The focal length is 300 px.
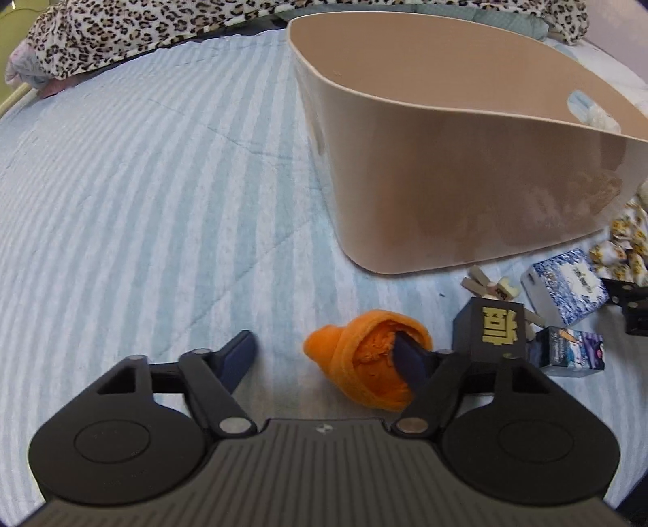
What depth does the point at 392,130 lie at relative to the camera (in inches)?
3.56

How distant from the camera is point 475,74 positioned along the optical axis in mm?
242

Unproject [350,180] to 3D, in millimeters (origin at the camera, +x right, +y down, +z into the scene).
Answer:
(11, -35, 123)

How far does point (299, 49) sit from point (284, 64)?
208 mm

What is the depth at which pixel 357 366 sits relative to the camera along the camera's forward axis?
12.4 centimetres

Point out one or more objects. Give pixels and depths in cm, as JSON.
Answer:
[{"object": "striped bed cover", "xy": [122, 183], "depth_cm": 22.1}]

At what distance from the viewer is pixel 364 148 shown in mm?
102

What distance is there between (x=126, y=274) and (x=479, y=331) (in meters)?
0.213

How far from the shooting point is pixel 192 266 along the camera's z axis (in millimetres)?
178

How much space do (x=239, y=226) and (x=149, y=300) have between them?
7.7 centimetres

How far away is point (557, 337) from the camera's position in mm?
128

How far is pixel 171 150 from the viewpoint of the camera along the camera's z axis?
241mm

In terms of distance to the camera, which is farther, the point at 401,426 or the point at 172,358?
the point at 172,358

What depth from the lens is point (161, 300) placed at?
0.165 metres

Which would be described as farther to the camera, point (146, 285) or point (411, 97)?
point (411, 97)

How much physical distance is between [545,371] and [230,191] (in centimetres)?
23.9

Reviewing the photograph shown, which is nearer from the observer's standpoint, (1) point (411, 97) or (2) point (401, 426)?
(2) point (401, 426)

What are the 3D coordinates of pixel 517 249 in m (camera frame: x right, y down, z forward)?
(0.126, -0.010, 0.170)
